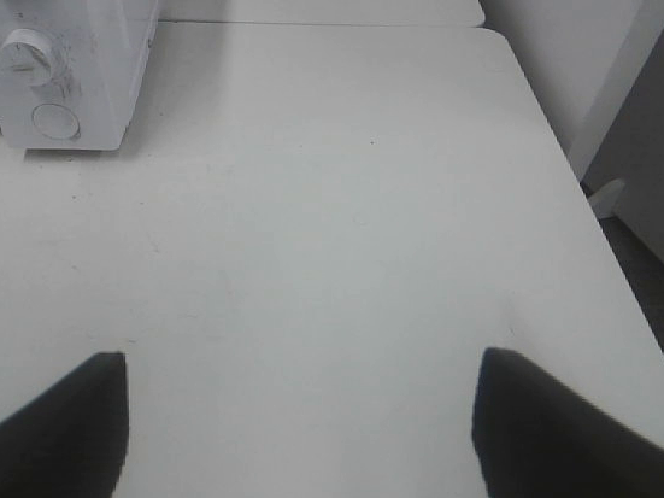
Question: As seen from the wrist camera, should the round button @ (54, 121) be pushed left or right so that it lines up with the gripper?
Answer: Right

Question: Would the microwave @ (33, 52) need to move right to be level horizontally with the gripper, the gripper staying put? Reply YES or NO.
Answer: YES

Question: If the gripper were moved 30 centimeters forward, would its fingertips pass beyond the round button? Reply YES or NO.
Answer: NO

